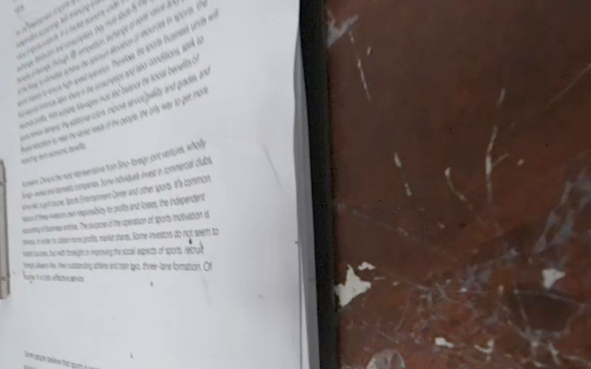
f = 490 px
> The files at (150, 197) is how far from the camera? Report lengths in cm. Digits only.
19.1
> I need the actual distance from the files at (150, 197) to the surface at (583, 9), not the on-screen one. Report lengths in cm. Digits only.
14.6
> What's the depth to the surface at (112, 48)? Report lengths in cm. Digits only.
21.3
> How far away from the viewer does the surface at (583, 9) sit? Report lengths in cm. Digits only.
11.7
